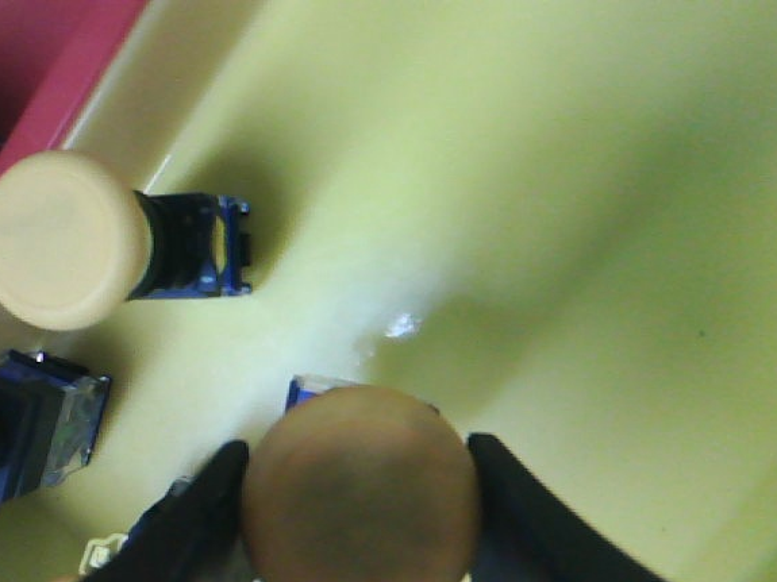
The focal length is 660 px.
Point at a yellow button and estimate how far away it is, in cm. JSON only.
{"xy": [64, 230], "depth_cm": 14.3}
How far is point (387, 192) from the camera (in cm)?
20.7
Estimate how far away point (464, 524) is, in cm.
9.8
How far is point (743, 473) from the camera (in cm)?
19.0
